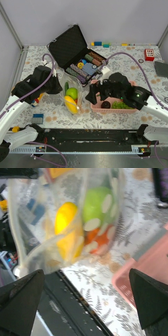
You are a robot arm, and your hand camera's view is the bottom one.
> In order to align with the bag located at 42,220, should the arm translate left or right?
Left.
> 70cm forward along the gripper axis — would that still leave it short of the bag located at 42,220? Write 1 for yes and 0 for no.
0
